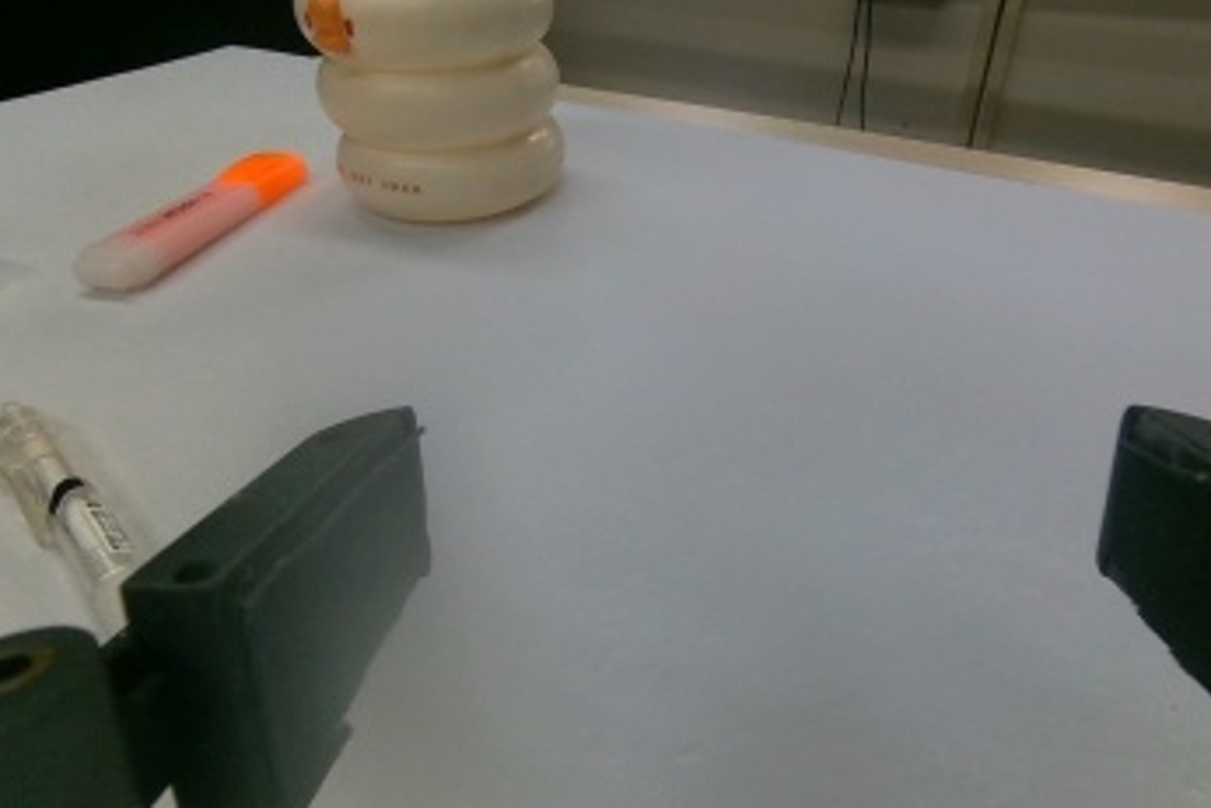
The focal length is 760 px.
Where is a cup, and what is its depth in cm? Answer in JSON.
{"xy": [428, 85], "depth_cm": 29.5}
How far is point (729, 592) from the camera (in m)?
0.177
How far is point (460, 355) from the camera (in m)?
0.254
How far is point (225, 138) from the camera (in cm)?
42.2
